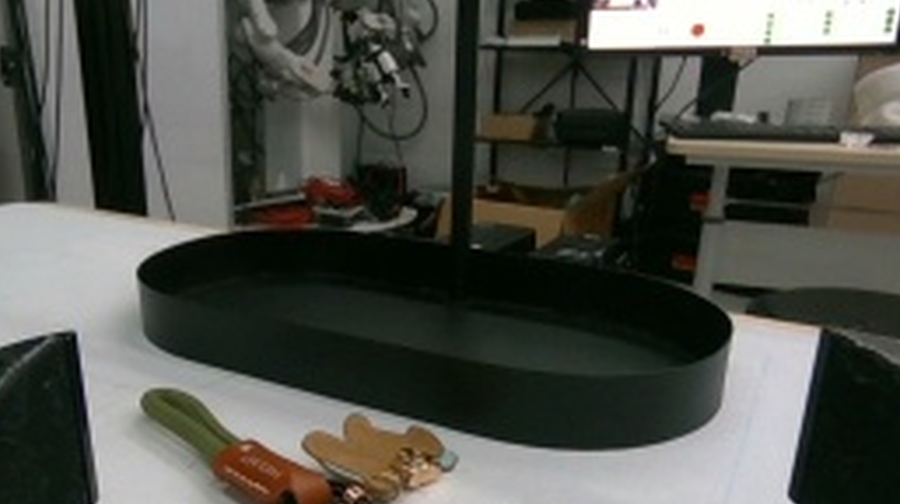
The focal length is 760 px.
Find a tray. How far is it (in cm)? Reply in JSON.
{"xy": [527, 383], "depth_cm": 27.1}
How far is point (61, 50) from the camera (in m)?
1.852
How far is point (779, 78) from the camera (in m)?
2.601
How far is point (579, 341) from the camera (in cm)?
37.9
